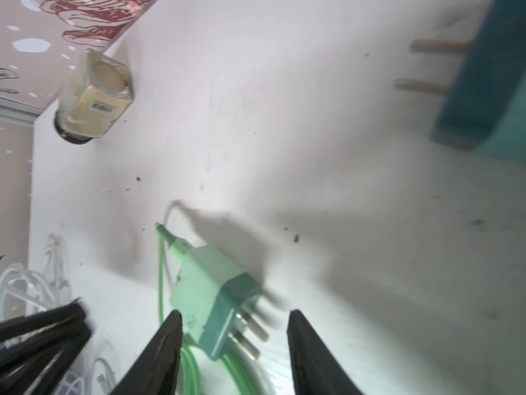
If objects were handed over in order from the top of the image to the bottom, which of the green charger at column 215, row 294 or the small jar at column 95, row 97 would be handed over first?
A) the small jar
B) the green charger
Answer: A) the small jar
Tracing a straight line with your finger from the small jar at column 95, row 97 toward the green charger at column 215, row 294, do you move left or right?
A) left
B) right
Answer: B) right
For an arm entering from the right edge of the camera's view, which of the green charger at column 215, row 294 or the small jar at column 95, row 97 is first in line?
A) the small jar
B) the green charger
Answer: B) the green charger
